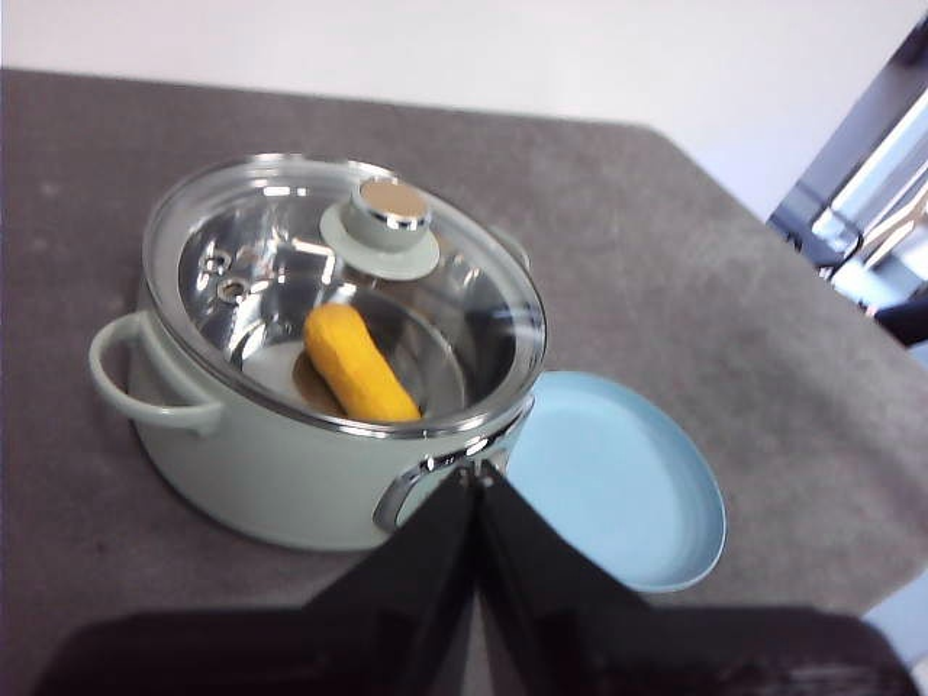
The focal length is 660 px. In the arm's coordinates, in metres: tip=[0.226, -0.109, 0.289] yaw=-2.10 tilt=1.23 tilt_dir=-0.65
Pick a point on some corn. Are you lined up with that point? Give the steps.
Corn: pixel (354, 363)
Going straight down, the gripper lands: below the image
Error right in the image ≈ -0.015 m
Error up in the image ≈ 0.230 m
Image right, in the arm's axes = (cos(yaw), sin(yaw)) = (cos(-2.10), sin(-2.10)) = (-0.505, -0.863)
Image up, in the arm's axes = (-sin(yaw), cos(yaw)) = (0.863, -0.505)
Move = error right × image right + error up × image up = -0.015 × (-0.505, -0.863) + 0.230 × (0.863, -0.505) = (0.206, -0.103) m
New position = tip + move = (0.226, -0.109) + (0.206, -0.103) = (0.432, -0.212) m
Length of the move = √(0.206² + (-0.103)²) = 0.230 m
Lined up (within 0.02 m)? 0.230 ≥ 0.02, so no
